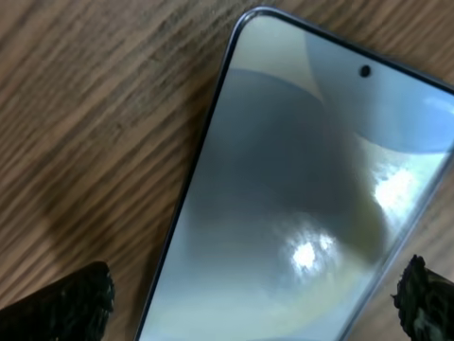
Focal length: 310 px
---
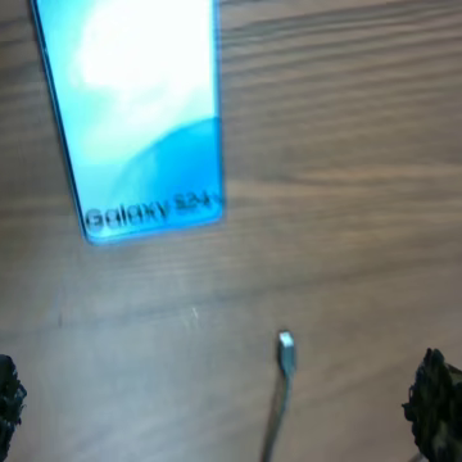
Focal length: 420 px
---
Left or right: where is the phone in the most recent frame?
left
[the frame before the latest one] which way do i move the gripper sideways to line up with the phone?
right
